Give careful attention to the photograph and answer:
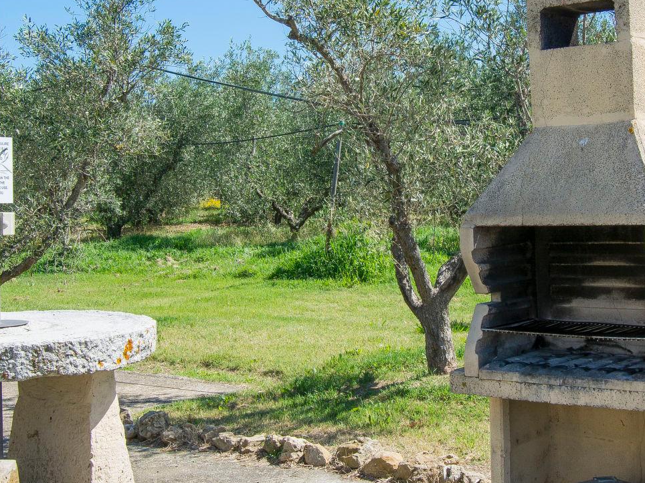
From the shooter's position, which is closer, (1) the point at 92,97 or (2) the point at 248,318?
(1) the point at 92,97

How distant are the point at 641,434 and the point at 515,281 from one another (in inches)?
45.5

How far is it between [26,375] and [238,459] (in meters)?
2.84

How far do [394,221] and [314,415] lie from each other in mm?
2091

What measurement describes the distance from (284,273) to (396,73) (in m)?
14.7

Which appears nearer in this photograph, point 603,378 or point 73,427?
point 603,378

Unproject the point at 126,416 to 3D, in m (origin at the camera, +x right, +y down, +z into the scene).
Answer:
(-1.90, 1.70, 10.80)

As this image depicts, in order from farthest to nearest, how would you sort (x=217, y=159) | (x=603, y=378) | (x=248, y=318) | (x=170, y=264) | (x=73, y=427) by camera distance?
(x=217, y=159) → (x=170, y=264) → (x=248, y=318) → (x=73, y=427) → (x=603, y=378)

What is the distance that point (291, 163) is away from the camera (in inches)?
1297

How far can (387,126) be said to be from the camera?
1066 centimetres

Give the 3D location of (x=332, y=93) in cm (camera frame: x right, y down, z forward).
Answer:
(11, -149, 1087)

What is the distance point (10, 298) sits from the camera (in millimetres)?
23686

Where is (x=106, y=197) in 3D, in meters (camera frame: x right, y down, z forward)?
(-2.86, -0.59, 14.59)

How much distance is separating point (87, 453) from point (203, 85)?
90.5ft

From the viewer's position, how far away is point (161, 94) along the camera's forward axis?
55.6 ft

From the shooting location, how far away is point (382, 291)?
73.5 feet

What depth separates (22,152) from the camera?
1356 centimetres

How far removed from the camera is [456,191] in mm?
10870

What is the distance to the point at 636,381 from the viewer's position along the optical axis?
5.50m

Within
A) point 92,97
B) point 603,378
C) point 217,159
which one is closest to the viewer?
point 603,378

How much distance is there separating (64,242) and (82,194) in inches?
25.0

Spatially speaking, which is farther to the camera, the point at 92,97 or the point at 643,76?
the point at 92,97

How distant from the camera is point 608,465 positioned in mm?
6523
